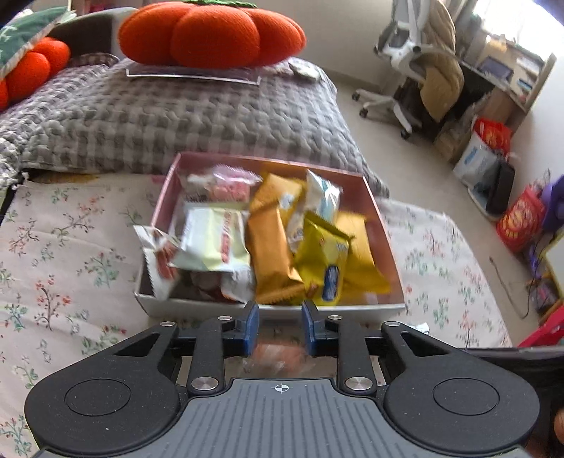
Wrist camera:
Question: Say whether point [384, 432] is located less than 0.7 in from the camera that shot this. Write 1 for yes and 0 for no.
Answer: 0

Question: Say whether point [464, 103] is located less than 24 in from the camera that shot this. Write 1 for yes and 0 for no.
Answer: 0

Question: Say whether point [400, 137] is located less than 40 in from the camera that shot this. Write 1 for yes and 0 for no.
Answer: 0

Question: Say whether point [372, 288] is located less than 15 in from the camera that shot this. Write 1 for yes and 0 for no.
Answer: 1

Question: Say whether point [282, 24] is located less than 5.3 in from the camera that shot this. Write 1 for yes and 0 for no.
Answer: 0

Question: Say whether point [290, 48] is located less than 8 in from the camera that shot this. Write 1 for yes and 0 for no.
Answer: 0

